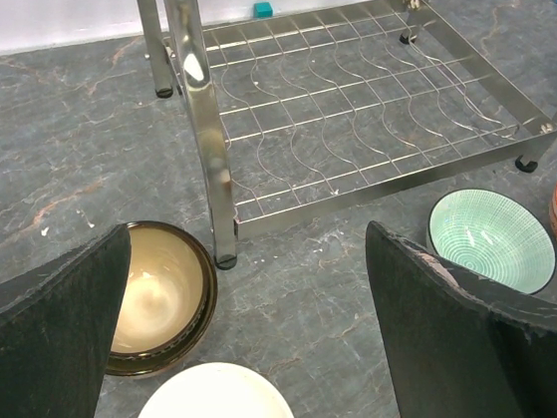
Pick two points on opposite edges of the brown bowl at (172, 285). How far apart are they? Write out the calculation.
Real size ≈ 11.5 cm
Edges: (155, 372), (177, 227)
Size in the image = √((177 − 155)² + (372 − 227)²) = 147 px
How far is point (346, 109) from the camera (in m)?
0.57
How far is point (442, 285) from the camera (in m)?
0.09
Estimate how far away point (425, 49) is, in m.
0.65
